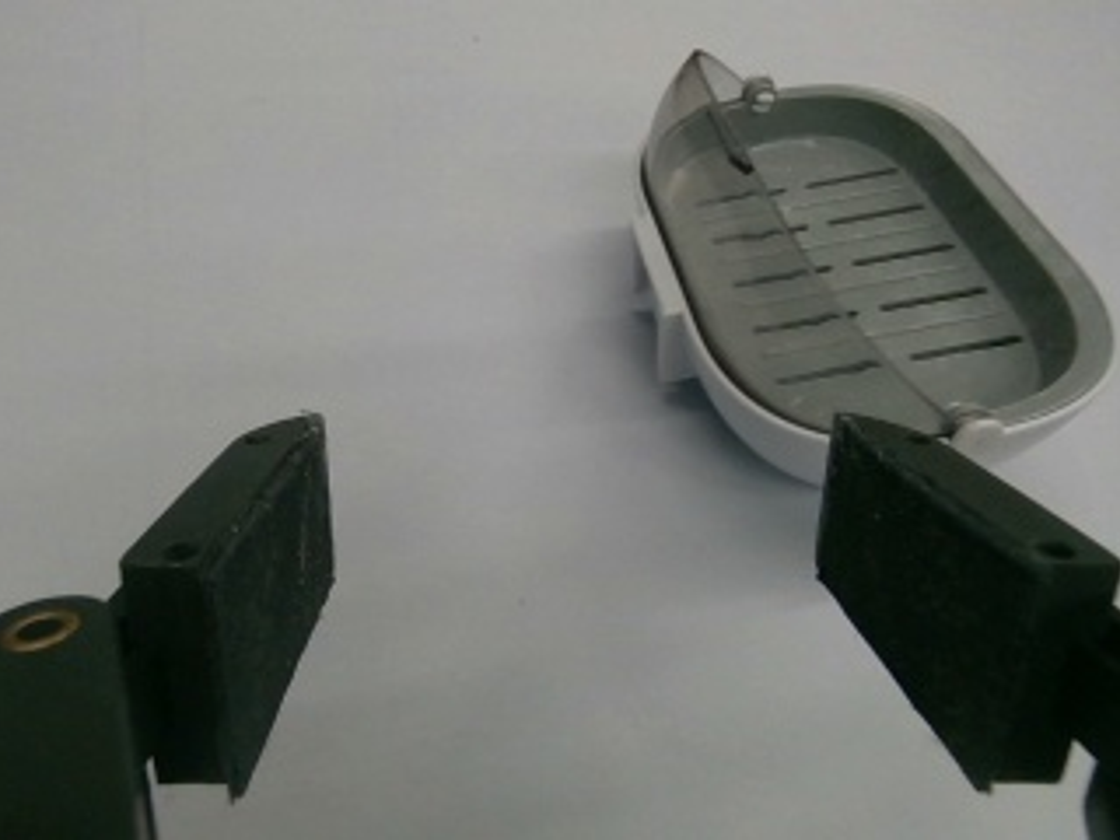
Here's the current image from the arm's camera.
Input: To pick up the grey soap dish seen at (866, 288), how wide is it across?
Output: 114 mm
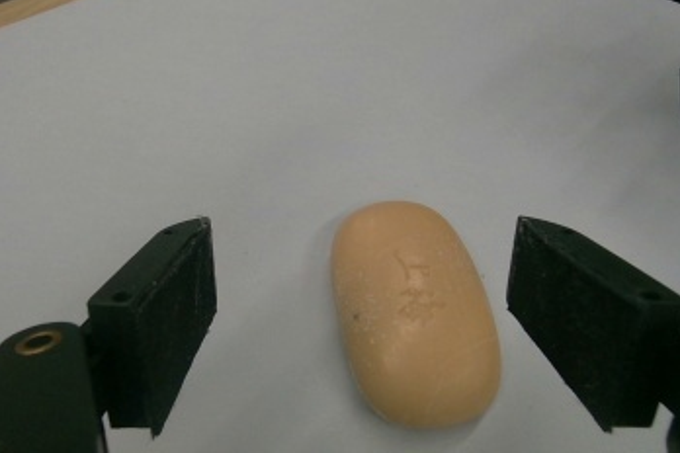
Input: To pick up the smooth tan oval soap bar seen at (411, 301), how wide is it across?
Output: 55 mm
